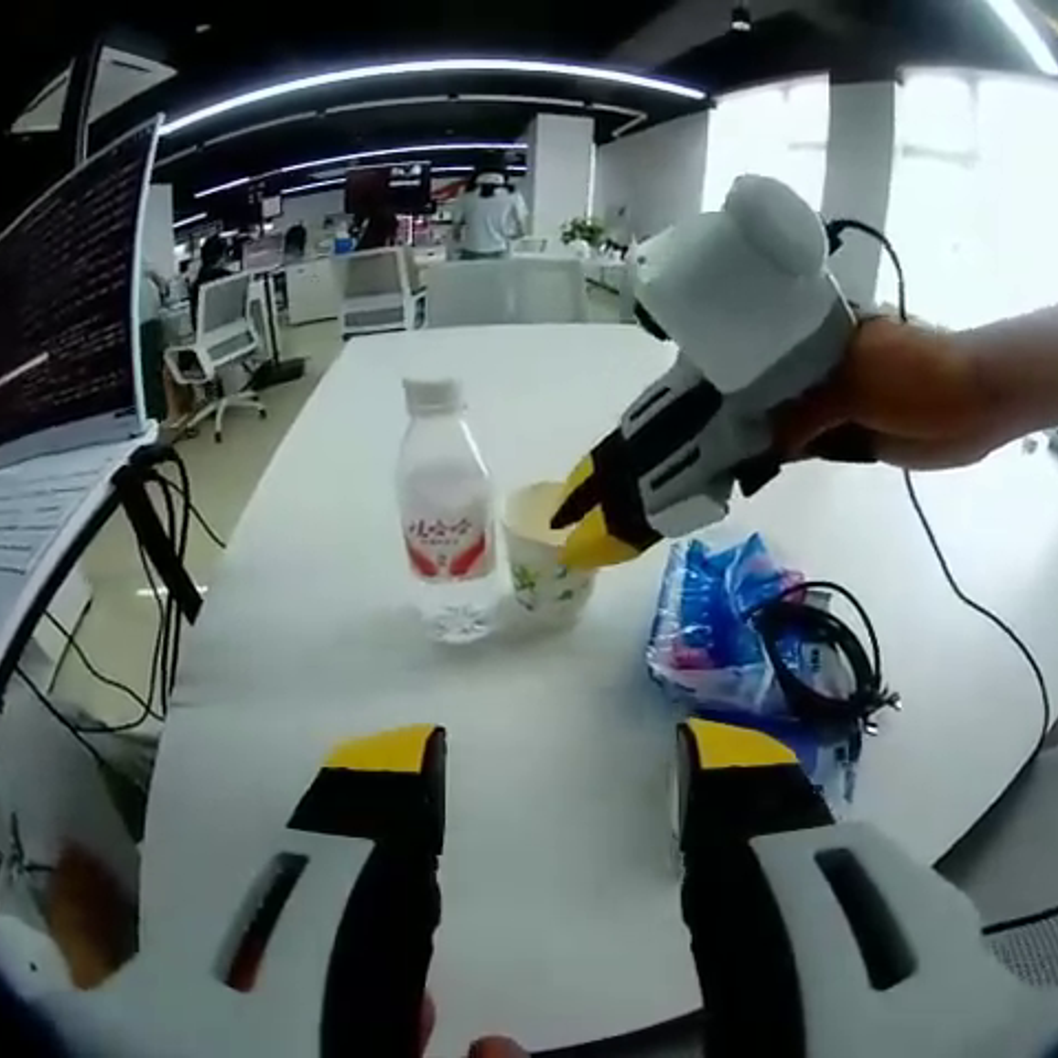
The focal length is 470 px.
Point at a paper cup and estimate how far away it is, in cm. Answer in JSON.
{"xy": [552, 594], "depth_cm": 29.3}
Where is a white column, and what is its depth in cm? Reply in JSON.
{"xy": [560, 142], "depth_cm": 423.3}
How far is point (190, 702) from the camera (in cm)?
22.7
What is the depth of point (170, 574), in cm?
39.2
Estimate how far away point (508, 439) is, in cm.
54.4
